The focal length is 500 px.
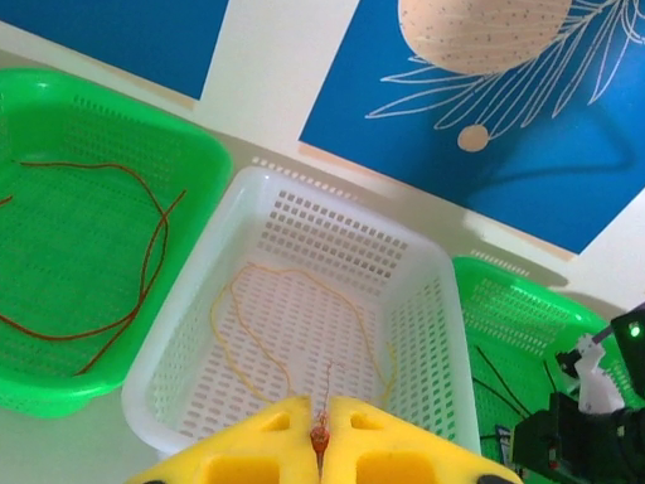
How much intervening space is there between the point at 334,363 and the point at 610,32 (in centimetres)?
44.5

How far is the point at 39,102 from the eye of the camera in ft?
1.779

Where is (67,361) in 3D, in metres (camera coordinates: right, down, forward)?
(-0.213, 0.099, 0.408)

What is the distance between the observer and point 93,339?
43.2cm

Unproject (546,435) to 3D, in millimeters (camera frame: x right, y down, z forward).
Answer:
(202, 175, 449)

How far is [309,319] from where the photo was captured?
55.4 cm

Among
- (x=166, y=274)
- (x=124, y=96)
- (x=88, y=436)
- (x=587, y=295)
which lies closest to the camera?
(x=88, y=436)

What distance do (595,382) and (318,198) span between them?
1.098 feet

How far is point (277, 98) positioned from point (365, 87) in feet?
0.333

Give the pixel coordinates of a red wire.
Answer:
(320,435)

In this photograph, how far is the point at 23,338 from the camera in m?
0.407

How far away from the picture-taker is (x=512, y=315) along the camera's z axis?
64.1 cm

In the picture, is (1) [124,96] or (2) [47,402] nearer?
(2) [47,402]

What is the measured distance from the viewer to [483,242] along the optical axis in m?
0.679

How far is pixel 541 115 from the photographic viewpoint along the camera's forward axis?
0.567 metres

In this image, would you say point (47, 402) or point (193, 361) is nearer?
point (47, 402)

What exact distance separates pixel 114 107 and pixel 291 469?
576 millimetres

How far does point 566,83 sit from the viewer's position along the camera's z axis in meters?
0.544
